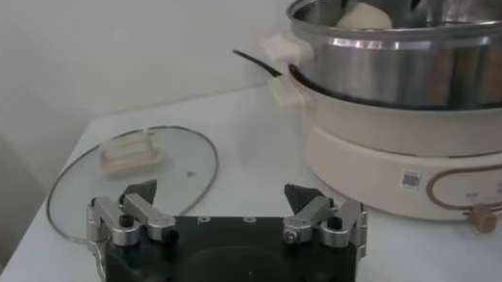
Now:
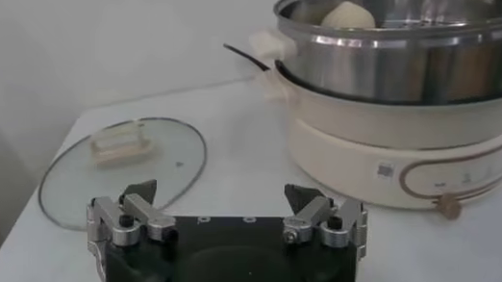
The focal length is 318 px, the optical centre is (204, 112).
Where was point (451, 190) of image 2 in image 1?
[484, 200]
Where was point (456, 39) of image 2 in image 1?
[486, 39]
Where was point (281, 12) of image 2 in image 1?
[294, 15]
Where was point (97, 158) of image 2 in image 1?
[106, 168]
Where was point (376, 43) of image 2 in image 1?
[398, 45]
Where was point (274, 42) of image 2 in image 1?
[288, 46]
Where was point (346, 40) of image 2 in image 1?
[365, 42]
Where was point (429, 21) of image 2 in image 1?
[450, 21]
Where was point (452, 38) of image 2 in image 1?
[482, 38]
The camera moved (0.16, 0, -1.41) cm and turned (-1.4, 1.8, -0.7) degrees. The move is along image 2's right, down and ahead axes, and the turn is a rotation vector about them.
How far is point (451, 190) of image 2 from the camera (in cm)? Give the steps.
In image 1: (484, 200)
Lens distortion: small
Without the rotation = (484, 200) rotated by (1.4, -1.8, 0.7) degrees = (464, 193)
Disparity in x = 464 - 451 = 13 px
Pixels from centre = 464 - 204 = 260 px
Depth = (focal length × move right - pixels from centre × move ahead) / disparity = (318 × 0.16 - 260 × (-1.41)) / 13 = (50.88 - (-366.6)) / 13 = 417.48 / 13 = 32.1 cm
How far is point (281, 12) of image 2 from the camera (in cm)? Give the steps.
In image 1: (294, 15)
Lens distortion: small
Without the rotation = (294, 15) rotated by (1.4, -1.8, 0.7) degrees = (285, 8)
Disparity in x = 285 - 281 = 4 px, too small to triangulate
Depth ≈ 42.3 cm
